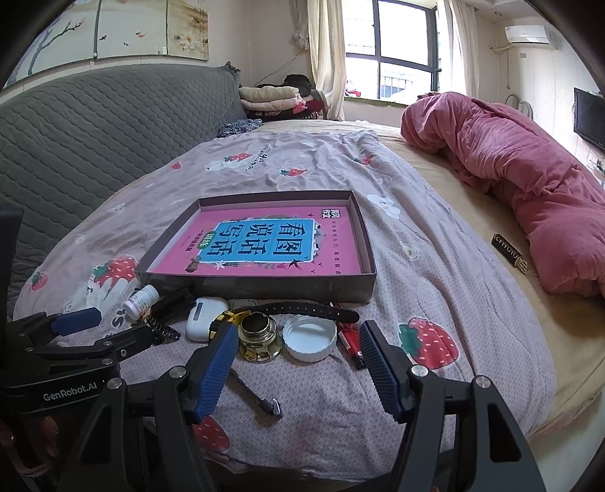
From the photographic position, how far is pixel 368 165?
0.621 metres

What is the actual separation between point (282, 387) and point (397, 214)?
14.51 inches

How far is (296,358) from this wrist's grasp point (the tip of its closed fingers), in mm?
88

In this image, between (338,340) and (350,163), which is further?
(350,163)

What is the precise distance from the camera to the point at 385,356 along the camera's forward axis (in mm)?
87

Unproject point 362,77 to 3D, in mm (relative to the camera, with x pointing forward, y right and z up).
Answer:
(2500, 912, 2750)

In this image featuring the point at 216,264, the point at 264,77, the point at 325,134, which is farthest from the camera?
the point at 264,77

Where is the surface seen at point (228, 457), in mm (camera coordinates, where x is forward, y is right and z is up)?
(147, -64, -172)

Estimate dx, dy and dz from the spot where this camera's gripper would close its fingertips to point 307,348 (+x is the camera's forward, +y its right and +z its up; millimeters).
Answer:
(76, 5, -41)

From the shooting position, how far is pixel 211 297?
25.4 cm

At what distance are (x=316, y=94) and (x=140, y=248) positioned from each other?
2.554 m

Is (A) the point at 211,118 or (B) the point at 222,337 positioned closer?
(B) the point at 222,337

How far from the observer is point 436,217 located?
0.389 m

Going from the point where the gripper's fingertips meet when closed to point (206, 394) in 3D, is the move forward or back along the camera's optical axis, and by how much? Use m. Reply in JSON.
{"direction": "back", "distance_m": 0.058}

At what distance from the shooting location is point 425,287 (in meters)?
0.261

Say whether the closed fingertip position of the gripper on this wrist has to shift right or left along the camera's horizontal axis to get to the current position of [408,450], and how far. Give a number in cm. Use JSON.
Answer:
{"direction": "right", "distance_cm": 2.8}

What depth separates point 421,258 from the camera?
0.995ft

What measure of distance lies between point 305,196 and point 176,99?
108.6 centimetres

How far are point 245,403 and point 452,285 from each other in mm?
275

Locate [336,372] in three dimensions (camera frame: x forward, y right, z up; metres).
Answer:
(0.188, 0.032, -0.095)

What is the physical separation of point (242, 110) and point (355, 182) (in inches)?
66.58

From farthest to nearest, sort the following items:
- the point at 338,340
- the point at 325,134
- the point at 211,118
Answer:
the point at 211,118 → the point at 325,134 → the point at 338,340

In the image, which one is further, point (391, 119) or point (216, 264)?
point (391, 119)

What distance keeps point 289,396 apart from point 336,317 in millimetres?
85

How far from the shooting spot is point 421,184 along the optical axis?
0.533 meters

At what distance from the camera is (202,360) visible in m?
0.083

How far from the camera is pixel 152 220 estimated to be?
41.6cm
